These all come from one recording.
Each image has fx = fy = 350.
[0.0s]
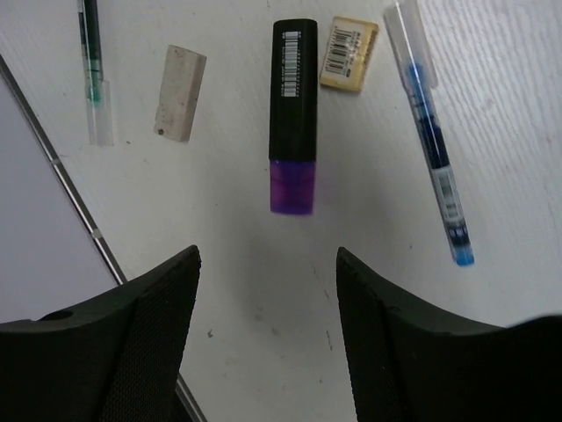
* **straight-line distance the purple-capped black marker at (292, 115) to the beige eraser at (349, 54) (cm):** 4.1
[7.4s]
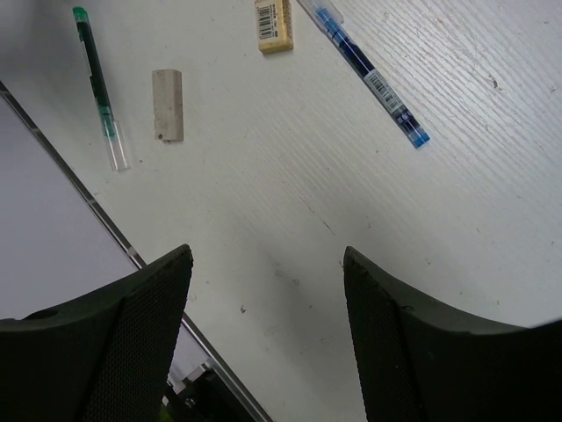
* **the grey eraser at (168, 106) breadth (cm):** 2.3
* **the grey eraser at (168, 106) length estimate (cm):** 5.5
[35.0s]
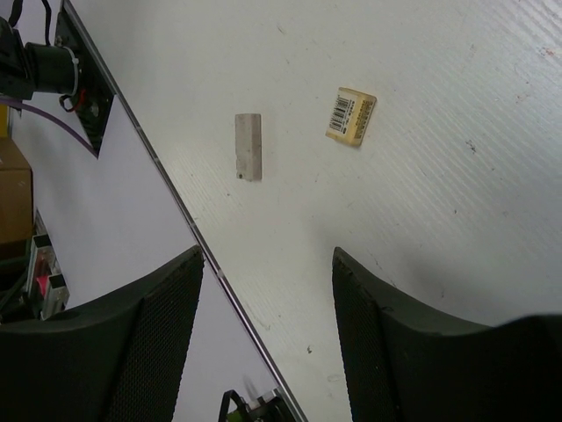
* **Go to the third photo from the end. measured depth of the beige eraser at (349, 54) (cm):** 17.1
